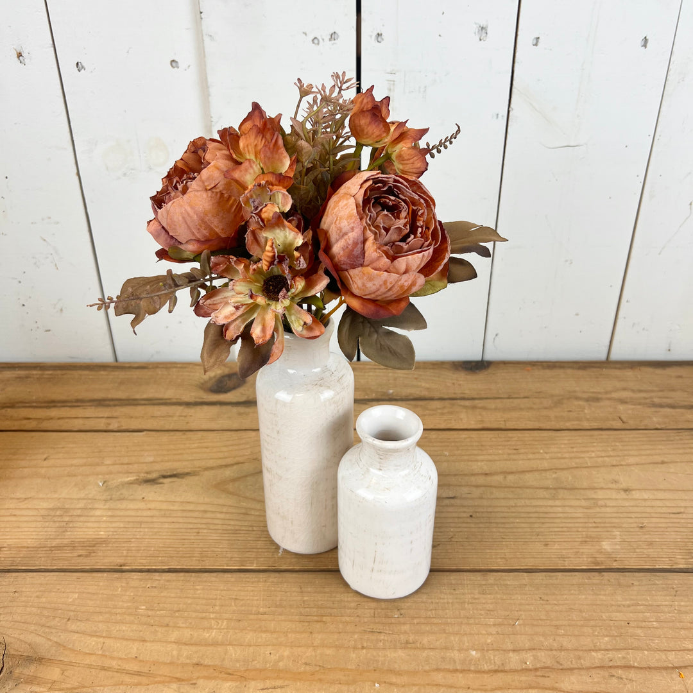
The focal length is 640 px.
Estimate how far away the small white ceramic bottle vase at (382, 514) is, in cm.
59.1
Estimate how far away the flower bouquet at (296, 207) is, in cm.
48.1
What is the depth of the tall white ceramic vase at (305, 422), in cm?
61.7
